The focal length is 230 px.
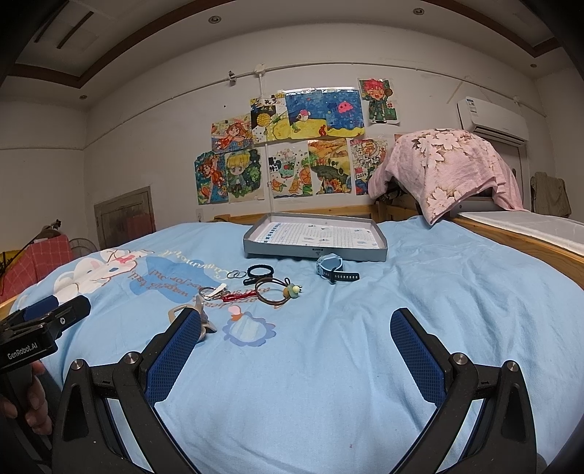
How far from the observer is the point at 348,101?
49.45 inches

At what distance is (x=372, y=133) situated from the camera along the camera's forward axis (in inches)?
50.89

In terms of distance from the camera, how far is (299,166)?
140.0 cm

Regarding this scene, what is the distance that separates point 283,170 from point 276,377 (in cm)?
138.5

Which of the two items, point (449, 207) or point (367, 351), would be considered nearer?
point (367, 351)

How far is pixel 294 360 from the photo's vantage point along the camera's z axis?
0.652 feet

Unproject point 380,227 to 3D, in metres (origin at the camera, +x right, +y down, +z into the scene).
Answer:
(0.275, -0.060, 0.677)

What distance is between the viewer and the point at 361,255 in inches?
19.50

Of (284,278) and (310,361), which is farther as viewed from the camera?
(284,278)

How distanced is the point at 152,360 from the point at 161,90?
217.4 cm

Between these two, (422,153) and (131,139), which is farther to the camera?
(131,139)

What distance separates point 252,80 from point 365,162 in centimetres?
100.9

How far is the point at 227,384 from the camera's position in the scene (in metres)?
0.169

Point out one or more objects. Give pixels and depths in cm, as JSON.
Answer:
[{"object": "grey tray", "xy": [313, 251], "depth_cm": 51.3}]

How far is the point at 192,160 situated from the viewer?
57.49 inches

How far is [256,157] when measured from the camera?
1.413 meters

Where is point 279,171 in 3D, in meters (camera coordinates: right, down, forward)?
(-0.091, -0.495, 1.422)

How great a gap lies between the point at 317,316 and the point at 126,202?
2096mm
